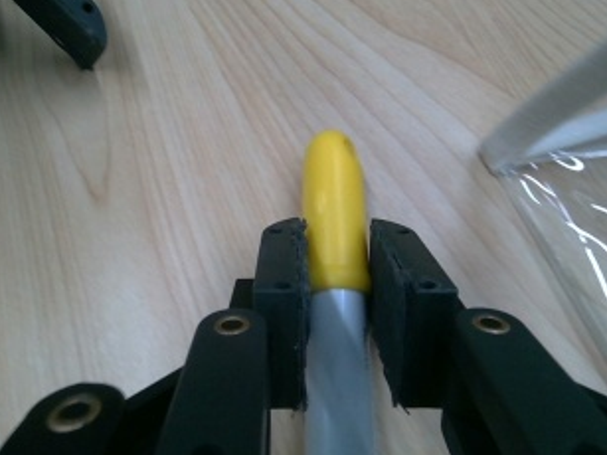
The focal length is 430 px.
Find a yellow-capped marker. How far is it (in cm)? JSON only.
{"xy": [333, 181], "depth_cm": 9.7}
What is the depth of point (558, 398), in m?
0.05
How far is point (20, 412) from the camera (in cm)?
9.8
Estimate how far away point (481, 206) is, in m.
0.12
